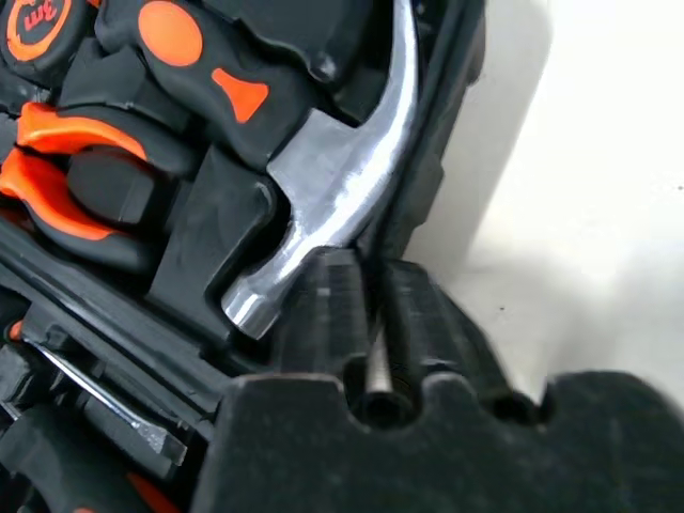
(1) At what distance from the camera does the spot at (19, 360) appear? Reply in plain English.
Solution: The spot at (19, 360) has a depth from the camera of 0.147 metres.
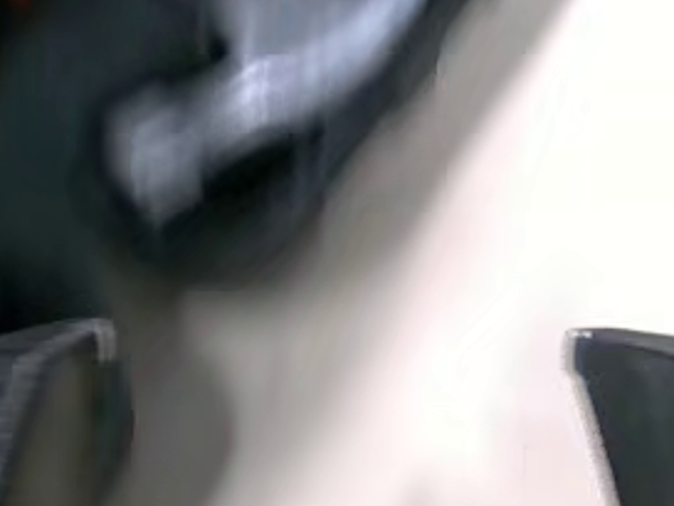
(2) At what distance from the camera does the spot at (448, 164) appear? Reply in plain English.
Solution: The spot at (448, 164) has a depth from the camera of 0.205 metres.
